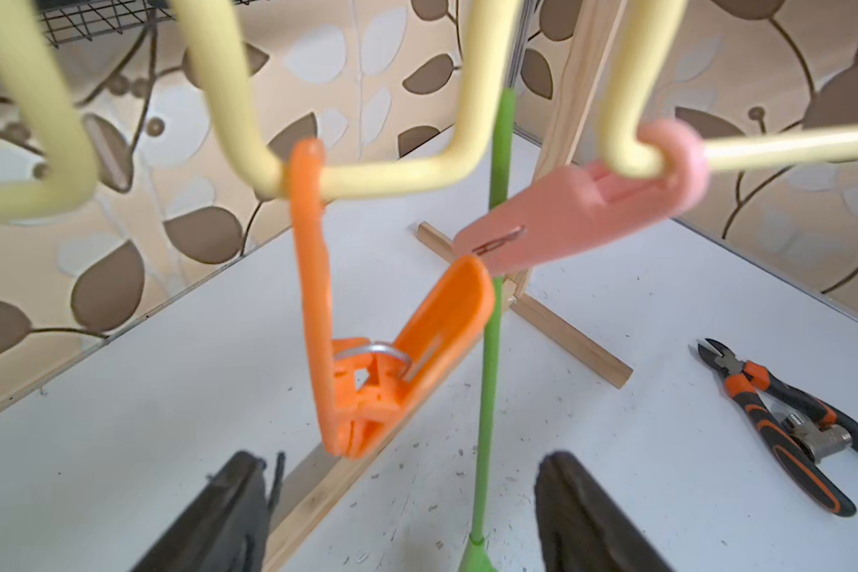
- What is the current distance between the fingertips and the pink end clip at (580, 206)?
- 6.5 centimeters.
